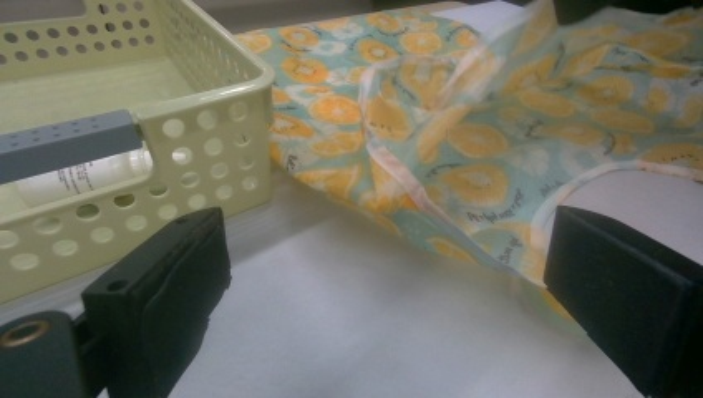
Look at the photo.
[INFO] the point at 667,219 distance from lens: 9.2 inches
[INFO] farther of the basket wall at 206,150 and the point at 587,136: the point at 587,136
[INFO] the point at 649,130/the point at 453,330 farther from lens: the point at 649,130
